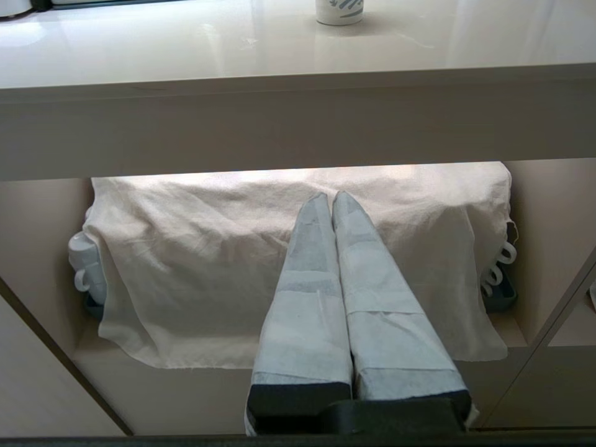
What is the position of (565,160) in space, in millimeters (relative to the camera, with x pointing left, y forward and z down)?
(-386, 582, -91)

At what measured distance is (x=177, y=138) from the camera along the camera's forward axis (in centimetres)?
40.7

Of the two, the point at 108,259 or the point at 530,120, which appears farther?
the point at 108,259

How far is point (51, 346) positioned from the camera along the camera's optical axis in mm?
672

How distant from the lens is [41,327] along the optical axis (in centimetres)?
64.9

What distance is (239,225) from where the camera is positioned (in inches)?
27.09

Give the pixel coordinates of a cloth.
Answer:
(295, 266)

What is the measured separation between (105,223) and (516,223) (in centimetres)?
71.9

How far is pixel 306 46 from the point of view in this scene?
0.41m

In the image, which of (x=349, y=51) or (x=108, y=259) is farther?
(x=108, y=259)

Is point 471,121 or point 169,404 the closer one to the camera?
point 471,121

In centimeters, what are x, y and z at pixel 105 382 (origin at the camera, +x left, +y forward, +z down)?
(37.0, 77.0, 30.5)

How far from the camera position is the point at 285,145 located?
414 mm

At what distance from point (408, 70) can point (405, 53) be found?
3.7 cm

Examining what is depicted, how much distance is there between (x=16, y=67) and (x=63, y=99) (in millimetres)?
88

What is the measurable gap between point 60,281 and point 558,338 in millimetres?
872

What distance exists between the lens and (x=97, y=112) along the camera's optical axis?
385mm

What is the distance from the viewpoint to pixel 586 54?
1.203ft
